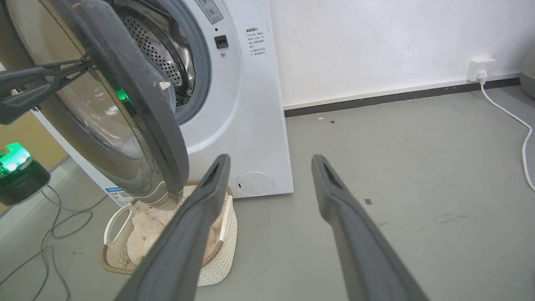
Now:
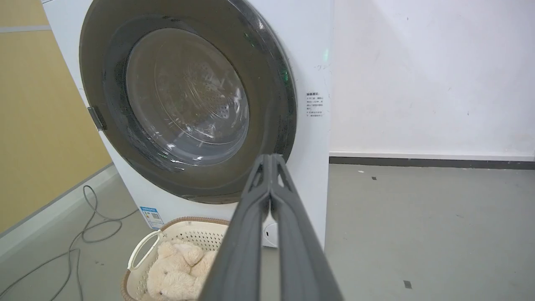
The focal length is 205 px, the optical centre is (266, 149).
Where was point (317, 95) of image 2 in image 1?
[256, 30]
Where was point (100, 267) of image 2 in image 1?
[78, 256]
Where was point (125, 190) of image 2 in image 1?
[87, 181]
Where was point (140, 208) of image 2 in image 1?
[106, 190]
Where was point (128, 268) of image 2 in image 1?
[105, 243]
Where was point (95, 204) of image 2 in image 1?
[59, 200]
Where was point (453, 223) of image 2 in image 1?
[402, 146]
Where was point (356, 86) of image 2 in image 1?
[304, 33]
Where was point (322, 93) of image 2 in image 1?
[261, 28]
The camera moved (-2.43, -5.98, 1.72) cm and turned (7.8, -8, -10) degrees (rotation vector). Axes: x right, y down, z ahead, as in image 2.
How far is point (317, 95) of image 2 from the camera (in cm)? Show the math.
In image 1: (256, 30)
Lens distortion: small
Without the rotation = (256, 30) rotated by (-7.8, 8, 10) degrees = (302, 66)
Disparity in y = 66 - 95 = -29 px
Pixels from centre = 66 - 149 = -83 px
Depth = (focal length * move down - pixels from centre * move ahead) / disparity = (205 * (-5.98) - (-83) * 1.72) / (-29) = (-1225.9 - (-142.76)) / (-29) = -1083.14 / (-29) = 37.3 cm
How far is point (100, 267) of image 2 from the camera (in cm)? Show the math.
In image 1: (78, 256)
Lens distortion: too large to triangulate
Depth by eye ~ 64.8 cm
